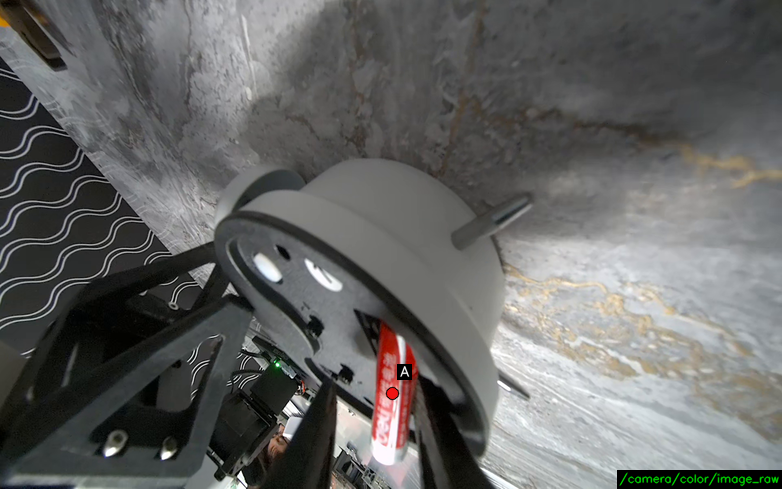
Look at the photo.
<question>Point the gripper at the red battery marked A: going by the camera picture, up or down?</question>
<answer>up</answer>
